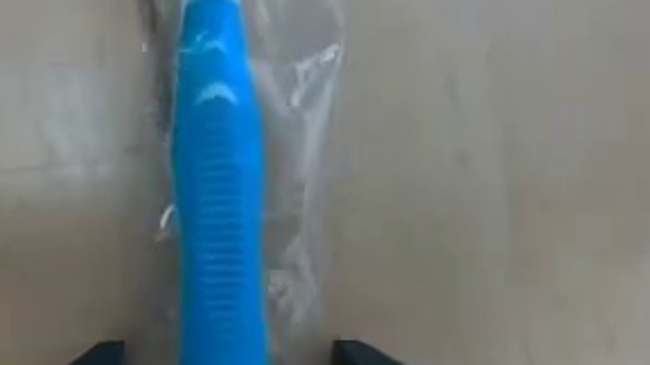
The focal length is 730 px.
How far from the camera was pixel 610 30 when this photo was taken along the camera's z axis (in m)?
0.10

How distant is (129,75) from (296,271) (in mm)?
34

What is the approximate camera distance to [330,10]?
0.312ft

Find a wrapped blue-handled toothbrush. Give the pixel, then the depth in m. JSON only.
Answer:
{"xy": [220, 260], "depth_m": 0.084}

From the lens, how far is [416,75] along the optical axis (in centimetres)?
9.8

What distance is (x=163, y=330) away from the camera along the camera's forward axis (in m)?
0.10

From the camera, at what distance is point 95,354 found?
91 millimetres

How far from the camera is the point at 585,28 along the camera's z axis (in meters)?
0.10

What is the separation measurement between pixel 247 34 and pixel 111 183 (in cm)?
2.5

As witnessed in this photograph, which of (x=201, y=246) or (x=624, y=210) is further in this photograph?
(x=624, y=210)

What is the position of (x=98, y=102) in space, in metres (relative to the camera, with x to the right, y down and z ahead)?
(-0.029, -0.010, 0.092)

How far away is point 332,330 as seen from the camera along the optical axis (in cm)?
10.0

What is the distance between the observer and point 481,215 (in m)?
0.10

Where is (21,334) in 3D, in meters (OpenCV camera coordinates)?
(-0.041, 0.020, 0.093)

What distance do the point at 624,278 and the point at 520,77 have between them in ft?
0.10
